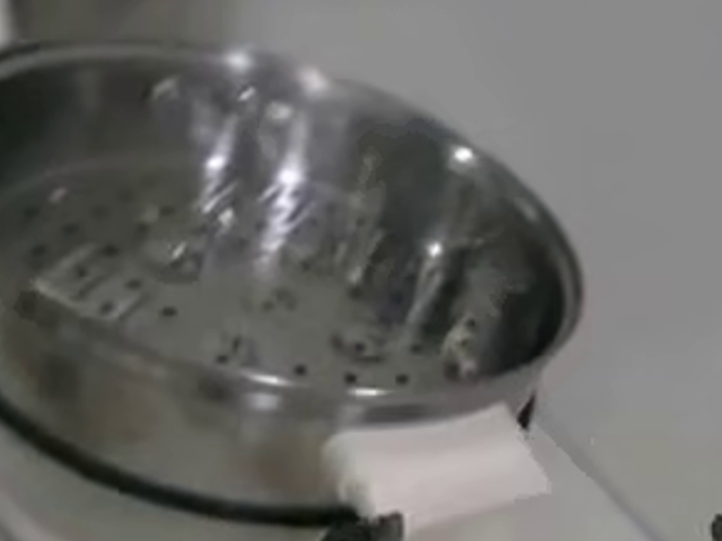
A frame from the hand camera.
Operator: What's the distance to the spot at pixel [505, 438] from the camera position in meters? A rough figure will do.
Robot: It's about 0.31 meters away.
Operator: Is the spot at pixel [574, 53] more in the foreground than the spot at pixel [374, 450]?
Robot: No
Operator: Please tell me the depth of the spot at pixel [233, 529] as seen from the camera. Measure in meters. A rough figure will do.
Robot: It's 0.33 meters away.
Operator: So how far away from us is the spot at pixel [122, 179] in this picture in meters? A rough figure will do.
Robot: Maybe 0.46 meters.
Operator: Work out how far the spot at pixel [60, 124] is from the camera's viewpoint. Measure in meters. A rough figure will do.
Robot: The spot at pixel [60, 124] sits about 0.44 meters away.
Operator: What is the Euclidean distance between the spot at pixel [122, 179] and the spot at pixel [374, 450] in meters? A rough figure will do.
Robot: They're about 0.23 meters apart.
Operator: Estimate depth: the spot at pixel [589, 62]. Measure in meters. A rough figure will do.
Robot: The depth is 0.62 meters.
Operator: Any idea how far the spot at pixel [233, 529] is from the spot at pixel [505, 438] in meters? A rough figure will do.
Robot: I'd say 0.11 meters.
